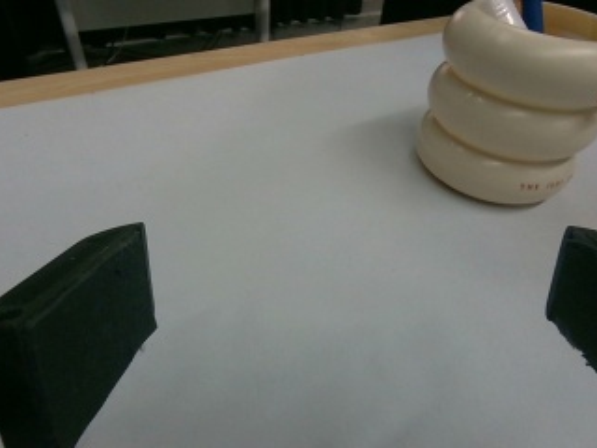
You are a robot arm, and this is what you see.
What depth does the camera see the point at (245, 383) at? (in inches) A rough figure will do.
~6 in.

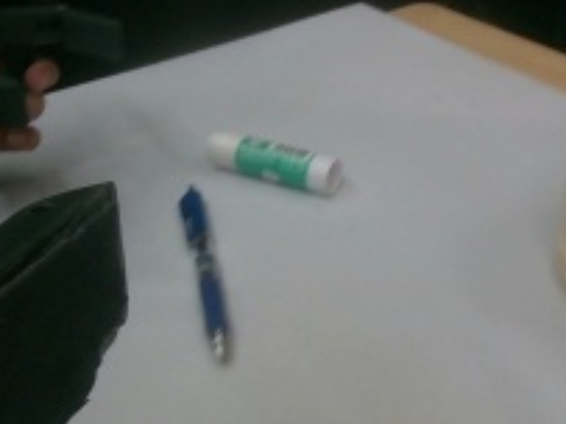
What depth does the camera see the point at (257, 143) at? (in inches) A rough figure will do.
~16 in.

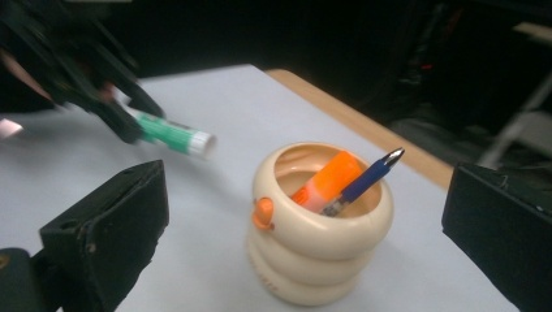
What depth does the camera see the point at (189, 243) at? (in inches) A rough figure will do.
~10 in.

